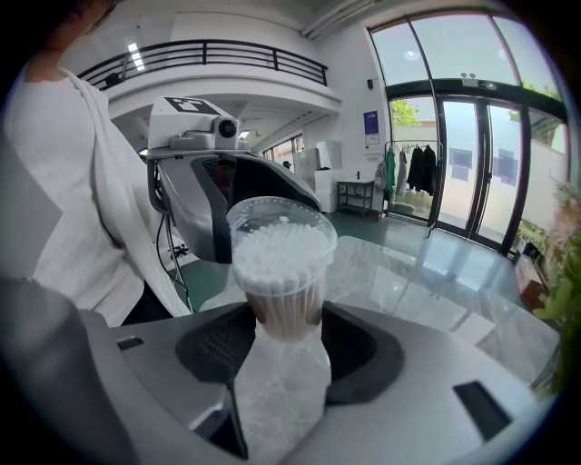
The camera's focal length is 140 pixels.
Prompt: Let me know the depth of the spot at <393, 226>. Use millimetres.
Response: Somewhere near 2128 mm.

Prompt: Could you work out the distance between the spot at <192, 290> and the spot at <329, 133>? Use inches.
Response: About 159.1 in.

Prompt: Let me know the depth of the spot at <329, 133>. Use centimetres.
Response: About 277.9 cm.

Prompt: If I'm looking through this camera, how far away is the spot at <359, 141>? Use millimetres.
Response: Roughly 2284 mm.

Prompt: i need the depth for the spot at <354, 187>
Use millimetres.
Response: 2667 mm, roughly.

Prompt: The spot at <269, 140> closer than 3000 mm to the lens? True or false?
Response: False.

